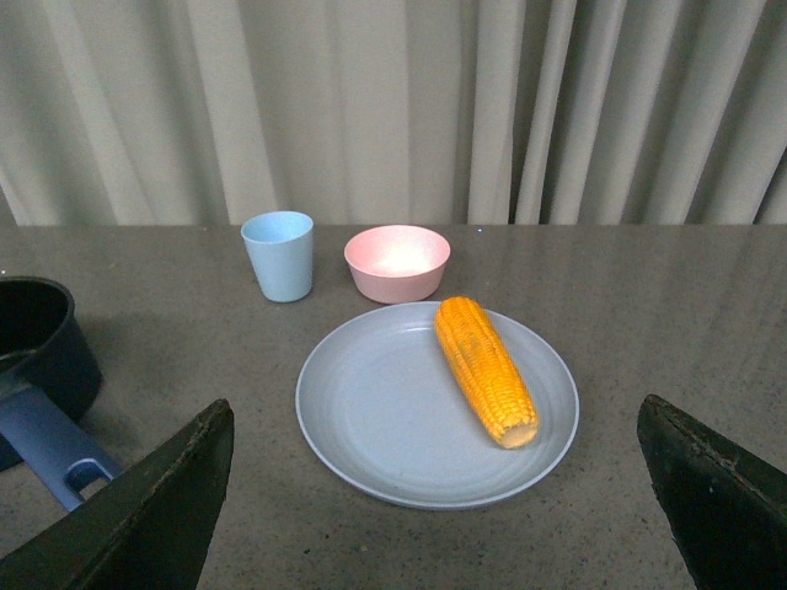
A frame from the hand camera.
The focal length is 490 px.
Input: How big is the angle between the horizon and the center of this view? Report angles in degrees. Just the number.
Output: 33
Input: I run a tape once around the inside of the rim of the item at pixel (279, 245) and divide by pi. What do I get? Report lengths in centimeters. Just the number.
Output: 6.9
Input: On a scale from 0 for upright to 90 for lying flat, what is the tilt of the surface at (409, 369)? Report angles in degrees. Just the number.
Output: 89
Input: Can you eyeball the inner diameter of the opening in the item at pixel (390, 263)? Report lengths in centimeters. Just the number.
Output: 10.5
